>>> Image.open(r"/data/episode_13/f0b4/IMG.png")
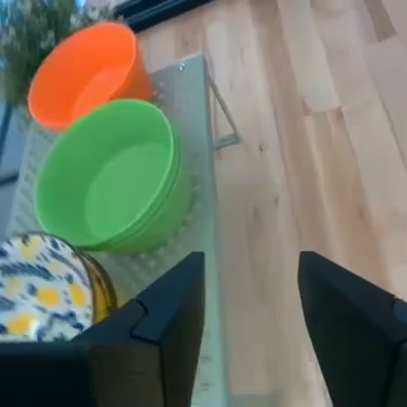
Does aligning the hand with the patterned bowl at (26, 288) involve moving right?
No

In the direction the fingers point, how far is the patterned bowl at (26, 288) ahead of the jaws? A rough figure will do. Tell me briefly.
11 centimeters.

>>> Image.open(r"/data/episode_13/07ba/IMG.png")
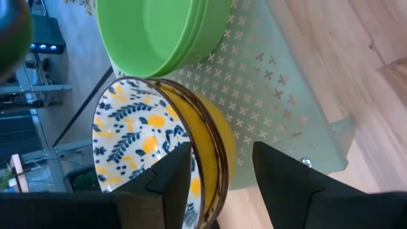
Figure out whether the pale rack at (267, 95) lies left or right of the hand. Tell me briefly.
It's right for the pale rack at (267, 95).

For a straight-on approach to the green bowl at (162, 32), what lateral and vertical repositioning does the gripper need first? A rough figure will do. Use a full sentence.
Move the gripper 5 centimeters to the left and 6 centimeters up.

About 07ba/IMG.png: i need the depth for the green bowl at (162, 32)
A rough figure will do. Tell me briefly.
About 20 centimeters.

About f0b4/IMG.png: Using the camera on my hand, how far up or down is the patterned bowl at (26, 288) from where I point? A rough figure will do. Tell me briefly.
Just 7 centimeters down.

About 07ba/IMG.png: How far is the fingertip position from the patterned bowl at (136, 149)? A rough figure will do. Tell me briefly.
It measures 11 centimeters.

